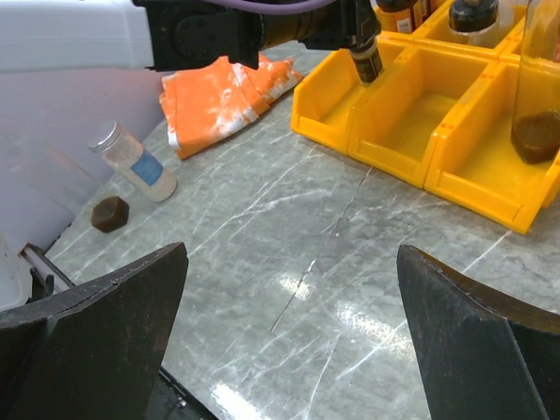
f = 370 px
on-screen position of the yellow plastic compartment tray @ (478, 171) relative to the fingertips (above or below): Above
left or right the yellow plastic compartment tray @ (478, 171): Right
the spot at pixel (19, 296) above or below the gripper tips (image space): Below
